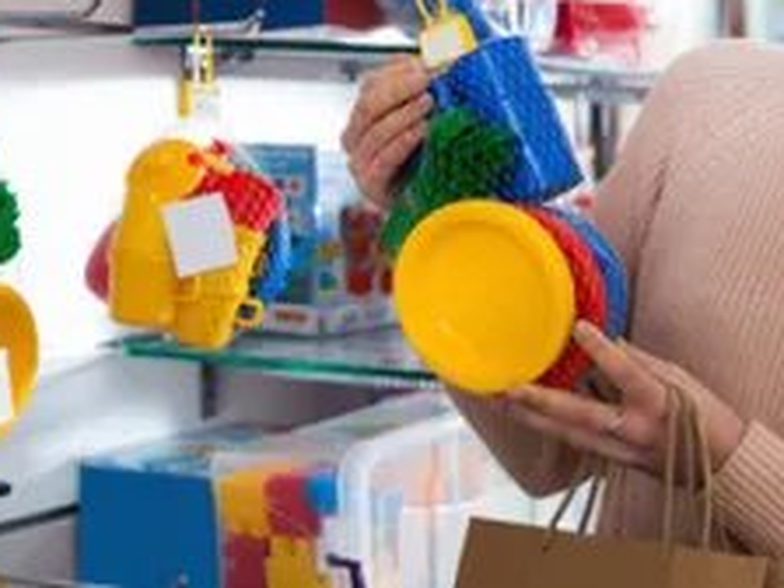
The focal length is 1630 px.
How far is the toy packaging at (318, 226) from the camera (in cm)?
184.0
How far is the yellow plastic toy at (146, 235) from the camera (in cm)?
143.1
